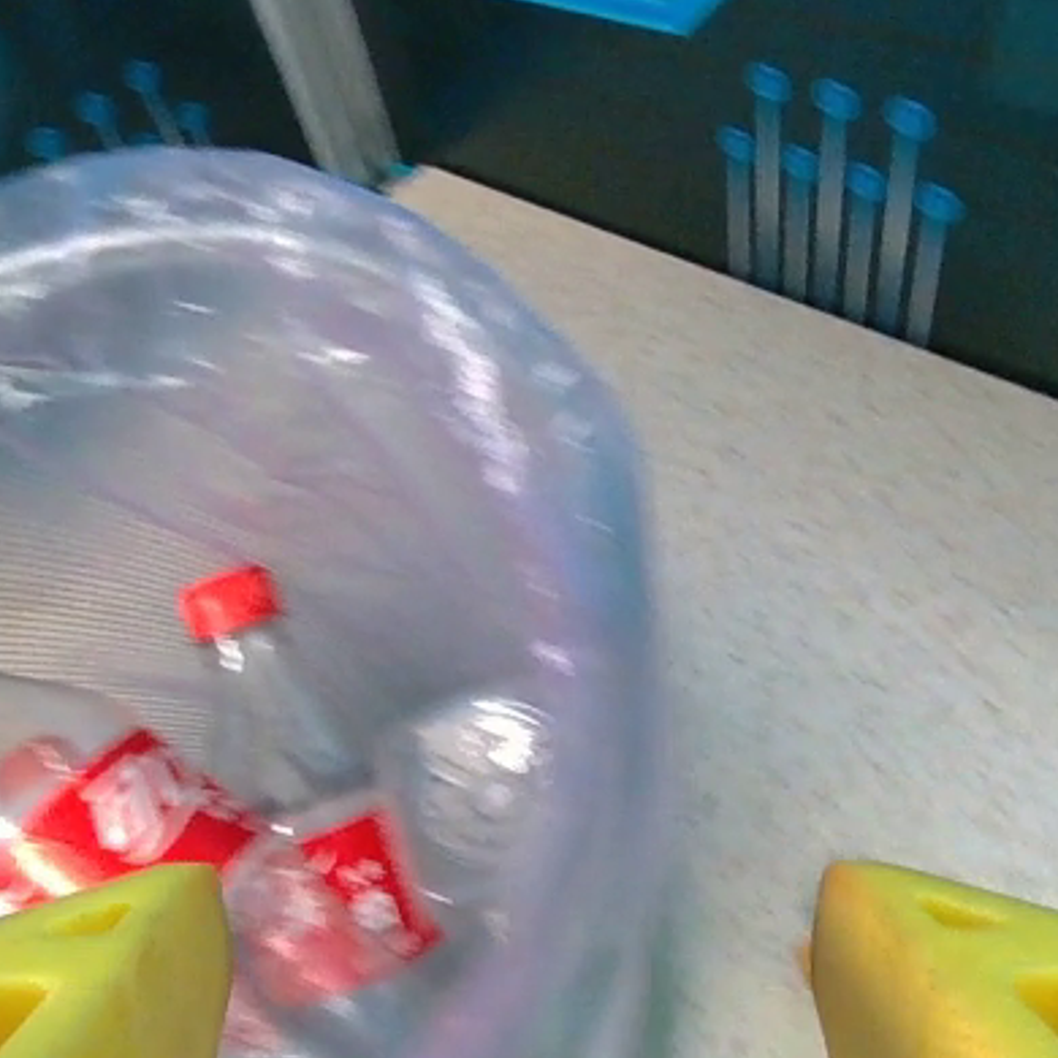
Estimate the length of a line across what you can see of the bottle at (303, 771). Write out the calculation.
Actual span ≈ 13.0 cm
Edges: (204, 581), (404, 964)
Apparent span = √((404 - 204)² + (964 - 581)²) = 432 px
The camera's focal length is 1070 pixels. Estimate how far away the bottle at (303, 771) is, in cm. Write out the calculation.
Depth = focal length × actual span / apparent span = 1070 × 13.0 / 432 = 32.2 cm
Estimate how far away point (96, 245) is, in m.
0.249
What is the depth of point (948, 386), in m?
0.534
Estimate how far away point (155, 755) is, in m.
0.274
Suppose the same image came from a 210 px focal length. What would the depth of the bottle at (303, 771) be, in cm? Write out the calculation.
Depth = focal length × actual span / apparent span = 210 × 13.0 / 432 = 6.3 cm
